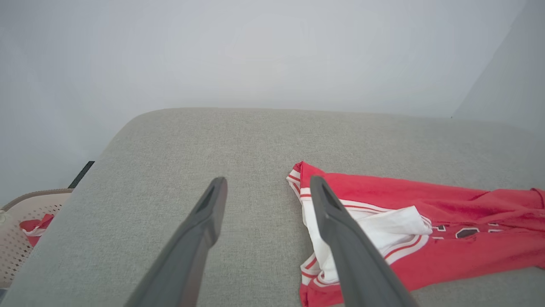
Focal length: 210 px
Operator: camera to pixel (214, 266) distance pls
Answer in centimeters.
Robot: 23.3
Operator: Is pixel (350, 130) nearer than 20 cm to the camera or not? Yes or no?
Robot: No
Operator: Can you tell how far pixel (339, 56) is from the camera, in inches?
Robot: 23.0
